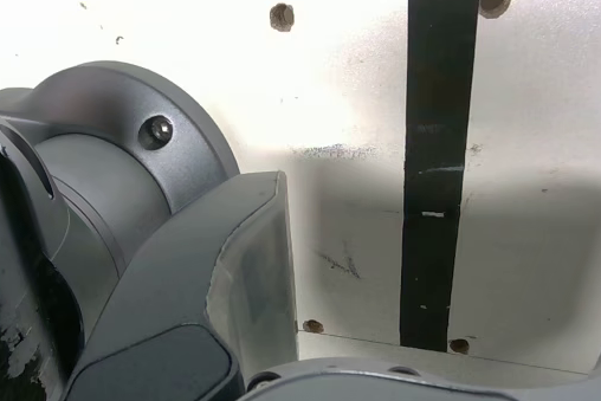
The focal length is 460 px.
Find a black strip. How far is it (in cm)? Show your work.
Pixel: (437, 161)
Opposite edges: (405, 153), (464, 158)
Apparent span = sqrt((464 - 405)^2 + (158 - 153)^2) = 59 px
Physical span: about 2.0 cm
Depth = focal length * physical span / apparent span = 460 * 2.0 / 59 = 15.6 cm
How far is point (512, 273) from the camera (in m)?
0.173
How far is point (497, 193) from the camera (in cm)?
16.0
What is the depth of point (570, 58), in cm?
13.3
